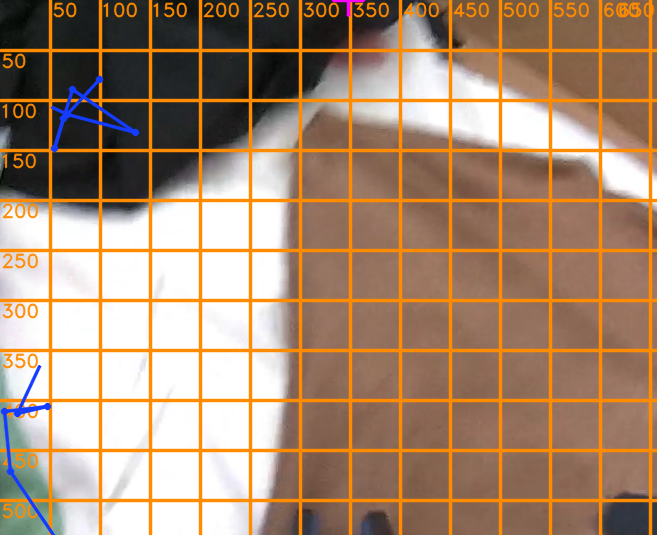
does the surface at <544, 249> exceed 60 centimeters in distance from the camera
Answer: No
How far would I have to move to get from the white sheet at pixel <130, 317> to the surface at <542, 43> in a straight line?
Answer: The segment joining the white sheet at pixel <130, 317> and the surface at <542, 43> has a length of 47.4 centimeters.
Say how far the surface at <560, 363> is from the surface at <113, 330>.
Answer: Measured point to point, the surface at <560, 363> and the surface at <113, 330> are 16.8 centimeters apart.
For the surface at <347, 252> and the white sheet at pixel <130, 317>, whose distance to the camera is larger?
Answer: Of the surface at <347, 252> and the white sheet at pixel <130, 317>, the more distant from the viewpoint is the surface at <347, 252>.
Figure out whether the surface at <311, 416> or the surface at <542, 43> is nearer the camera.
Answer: Out of the surface at <542, 43> and the surface at <311, 416>, closest to the camera is the surface at <311, 416>.
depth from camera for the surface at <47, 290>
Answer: The range from the camera to the surface at <47, 290> is 18.3 centimeters.
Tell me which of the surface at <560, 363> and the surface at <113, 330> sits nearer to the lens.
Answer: Looking at the surface at <560, 363> and the surface at <113, 330>, what sits nearer the lens is the surface at <113, 330>.
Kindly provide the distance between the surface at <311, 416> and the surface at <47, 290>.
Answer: As the crow flies, the surface at <311, 416> to the surface at <47, 290> is 9.8 centimeters.
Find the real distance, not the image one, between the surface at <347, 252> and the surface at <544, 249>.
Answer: A string stretched from the surface at <347, 252> to the surface at <544, 249> would measure 10.7 centimeters.
